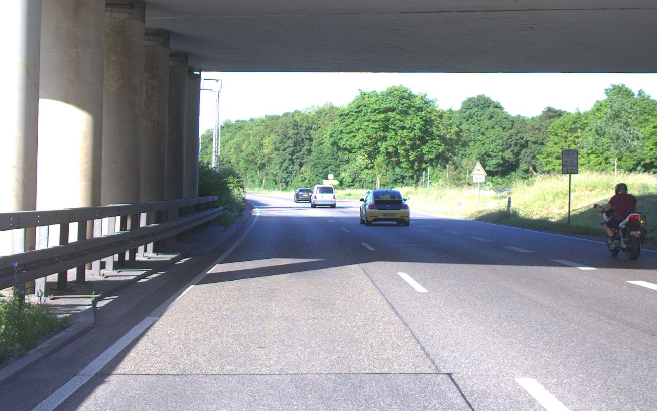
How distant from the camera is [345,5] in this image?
2467 cm

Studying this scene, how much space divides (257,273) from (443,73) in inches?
730

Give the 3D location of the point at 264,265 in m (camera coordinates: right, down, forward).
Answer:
(-1.27, 1.31, 23.99)

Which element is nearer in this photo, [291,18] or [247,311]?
[247,311]

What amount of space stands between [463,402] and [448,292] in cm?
932

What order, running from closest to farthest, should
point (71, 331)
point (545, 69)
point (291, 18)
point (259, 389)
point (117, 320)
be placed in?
point (259, 389) < point (71, 331) < point (117, 320) < point (291, 18) < point (545, 69)

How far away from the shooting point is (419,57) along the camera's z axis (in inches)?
1340

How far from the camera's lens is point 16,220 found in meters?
12.2

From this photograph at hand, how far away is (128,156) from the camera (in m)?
25.1

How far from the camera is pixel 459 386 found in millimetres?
9303

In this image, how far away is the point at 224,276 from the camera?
67.9 ft

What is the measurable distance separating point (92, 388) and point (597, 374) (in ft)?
13.8

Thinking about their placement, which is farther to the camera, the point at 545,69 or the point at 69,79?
the point at 545,69

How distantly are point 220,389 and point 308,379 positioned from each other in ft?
2.80

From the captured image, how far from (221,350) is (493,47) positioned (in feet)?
69.6

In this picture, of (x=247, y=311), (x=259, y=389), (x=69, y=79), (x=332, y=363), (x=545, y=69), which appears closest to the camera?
(x=259, y=389)

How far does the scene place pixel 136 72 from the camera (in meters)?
25.2

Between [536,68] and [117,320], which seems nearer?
[117,320]

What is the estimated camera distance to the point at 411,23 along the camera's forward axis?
26.9 meters

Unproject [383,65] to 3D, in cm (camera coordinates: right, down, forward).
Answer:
(180, -424, 3699)

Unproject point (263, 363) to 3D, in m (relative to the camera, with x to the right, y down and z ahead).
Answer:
(-0.56, 1.44, 10.48)

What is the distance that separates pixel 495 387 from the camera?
9320mm

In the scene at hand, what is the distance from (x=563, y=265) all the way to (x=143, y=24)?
33.5 feet
